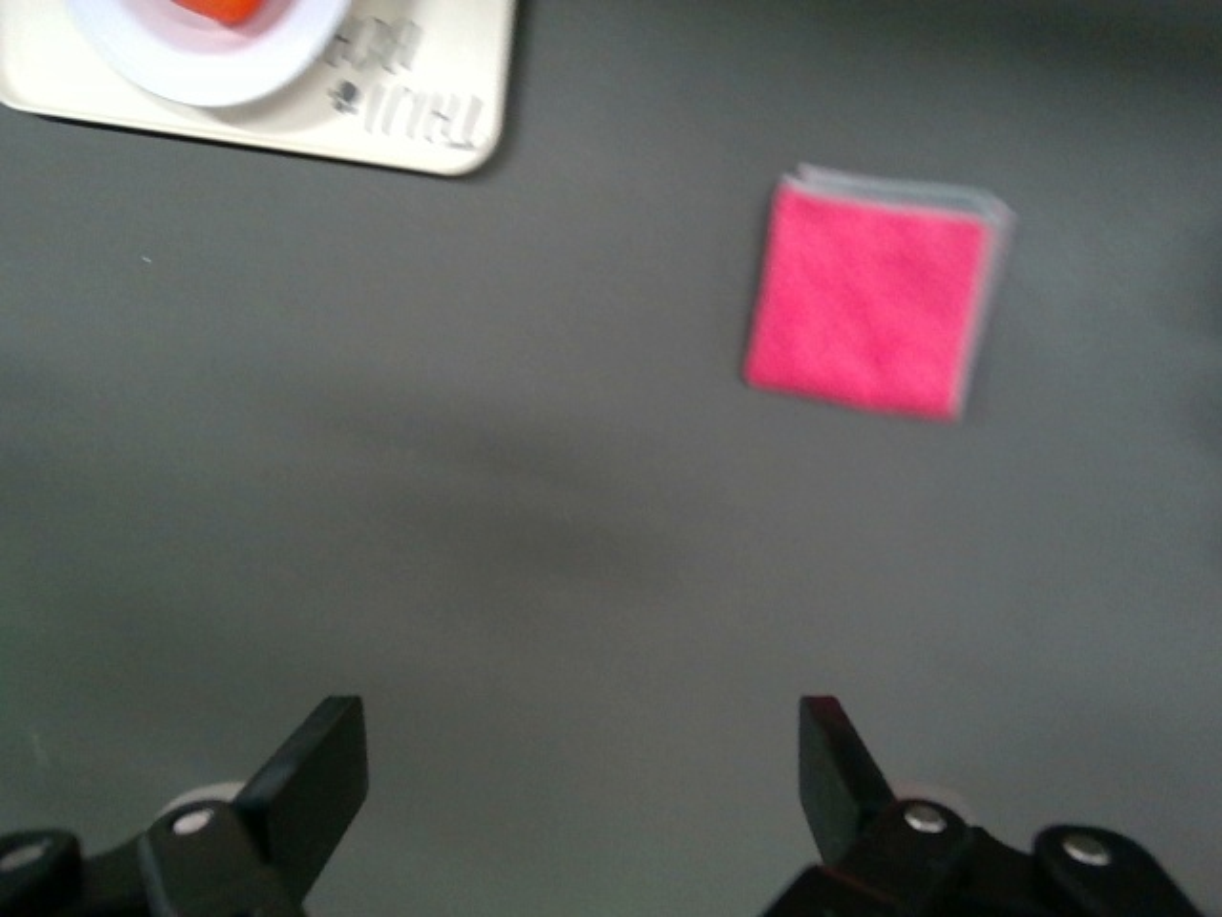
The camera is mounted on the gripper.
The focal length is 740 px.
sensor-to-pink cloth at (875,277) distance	40.6 cm.
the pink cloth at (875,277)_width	11.7 cm.
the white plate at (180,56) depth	48.1 cm.
